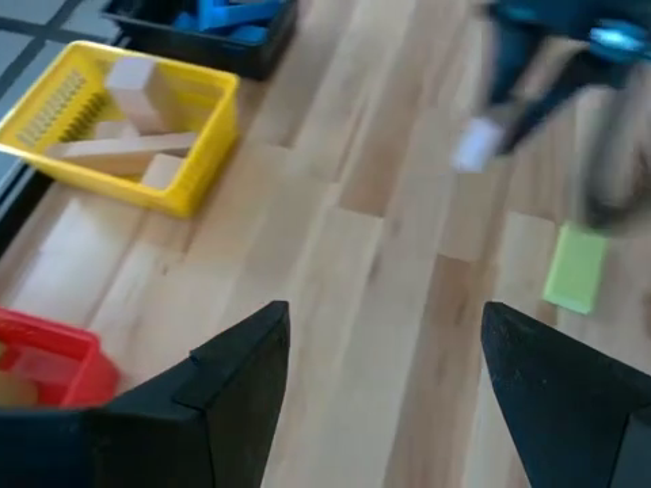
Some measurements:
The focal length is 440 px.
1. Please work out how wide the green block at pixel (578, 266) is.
about 1.3 in
